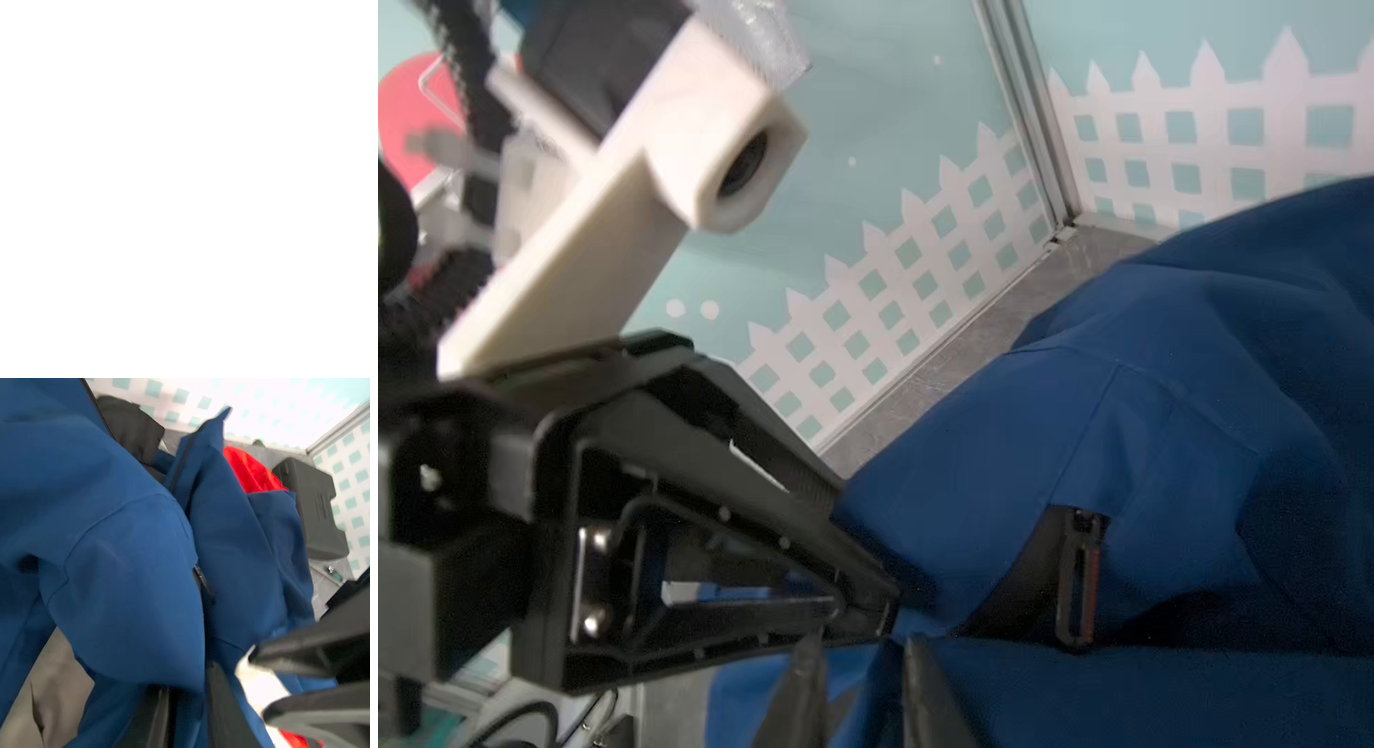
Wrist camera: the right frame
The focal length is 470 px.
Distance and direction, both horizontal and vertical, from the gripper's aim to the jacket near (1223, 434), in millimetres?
92 right / 27 up
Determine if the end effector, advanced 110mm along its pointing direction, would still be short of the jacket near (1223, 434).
No.
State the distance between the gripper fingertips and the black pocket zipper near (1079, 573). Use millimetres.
63
